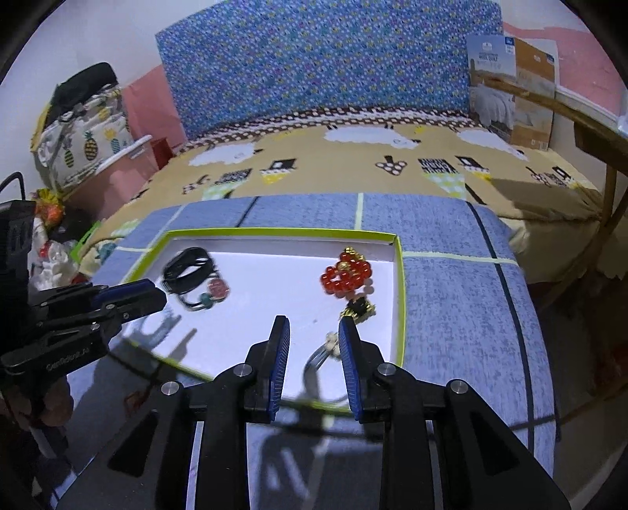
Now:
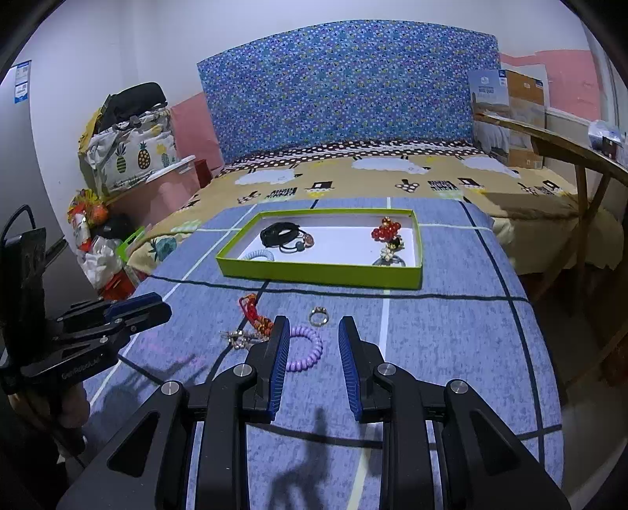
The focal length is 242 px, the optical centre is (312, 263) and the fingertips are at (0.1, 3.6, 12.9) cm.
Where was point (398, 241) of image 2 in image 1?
[364, 307]
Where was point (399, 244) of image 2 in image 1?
[366, 313]
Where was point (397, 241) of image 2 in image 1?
[362, 307]
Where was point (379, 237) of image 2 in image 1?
[333, 290]
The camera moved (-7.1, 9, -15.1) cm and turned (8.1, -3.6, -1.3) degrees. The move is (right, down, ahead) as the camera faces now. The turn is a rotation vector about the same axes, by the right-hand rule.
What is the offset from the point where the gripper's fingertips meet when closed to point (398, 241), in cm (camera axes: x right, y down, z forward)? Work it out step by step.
Same point in image 1: (364, 307)
Lens distortion: small
Corrected for the turn = (364, 307) rotated by (-8.1, 3.6, 1.3) degrees = (381, 346)
Parallax in y = 346 - 241 = 105 px
Pixels from centre = 346 - 263 = 83 px
Depth = (focal length * move down - pixels from centre * move ahead) / parallax = (242 * 9 - 83 * (-15.1)) / 105 = (2178 - (-1253.3)) / 105 = 3431.3 / 105 = 32.7 cm
Right of the camera: about 12.2 cm
Down from the camera: about -3.1 cm
Offset = (right, down, depth) - fingertips = (12.2, -3.1, 32.7) - (0.1, 3.6, 12.9) = (12.1, -6.7, 19.8) cm
Is that point where the fingertips would close? no
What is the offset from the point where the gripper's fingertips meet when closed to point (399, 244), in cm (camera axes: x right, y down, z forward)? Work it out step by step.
Same point in image 1: (366, 313)
Lens distortion: small
Corrected for the turn = (366, 313) rotated by (-8.1, 3.6, 1.3) degrees = (383, 353)
Parallax in y = 353 - 244 = 109 px
Pixels from centre = 353 - 263 = 90 px
Depth = (focal length * move down - pixels from centre * move ahead) / parallax = (242 * 9 - 90 * (-15.1)) / 109 = (2178 - (-1359)) / 109 = 3537 / 109 = 32.4 cm
Right of the camera: about 12.3 cm
Down from the camera: about -2.7 cm
Offset = (right, down, depth) - fingertips = (12.3, -2.7, 32.4) - (0.1, 3.6, 12.9) = (12.2, -6.3, 19.5) cm
Is that point where the fingertips would close? no
